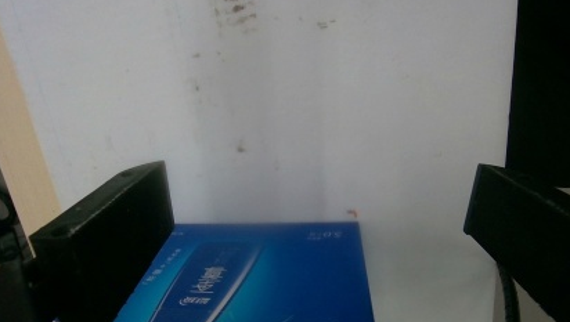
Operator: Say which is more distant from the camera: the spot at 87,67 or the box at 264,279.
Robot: the spot at 87,67
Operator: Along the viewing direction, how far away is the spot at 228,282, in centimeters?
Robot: 23.2 cm
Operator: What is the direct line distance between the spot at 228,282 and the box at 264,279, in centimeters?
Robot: 2.8 cm
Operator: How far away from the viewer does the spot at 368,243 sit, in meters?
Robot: 0.325 m
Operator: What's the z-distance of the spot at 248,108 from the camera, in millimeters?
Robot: 305 mm
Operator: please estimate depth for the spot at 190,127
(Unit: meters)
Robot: 0.320 m
